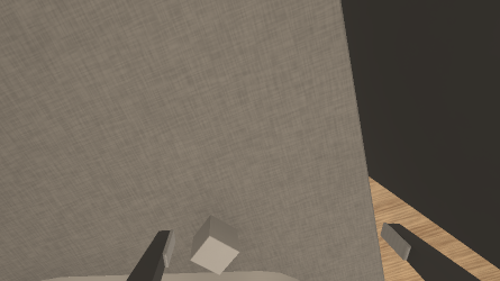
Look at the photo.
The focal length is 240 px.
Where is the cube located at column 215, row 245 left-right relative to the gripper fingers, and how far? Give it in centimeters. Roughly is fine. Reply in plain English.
Measured left/right from the fingertips, the cube located at column 215, row 245 sits 3 centimeters to the left.
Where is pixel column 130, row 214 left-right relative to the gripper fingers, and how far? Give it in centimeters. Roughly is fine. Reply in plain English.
Measured left/right from the fingertips, pixel column 130, row 214 sits 10 centimeters to the left.
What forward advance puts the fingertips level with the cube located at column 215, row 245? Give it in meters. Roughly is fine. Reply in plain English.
Depth-wise, along the approach, the cube located at column 215, row 245 lies in front of the fingers by 0.05 meters.
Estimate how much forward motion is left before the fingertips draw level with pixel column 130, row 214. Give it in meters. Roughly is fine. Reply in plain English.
In the pointing direction, the distance still to close between the jaws and pixel column 130, row 214 is 0.07 meters.
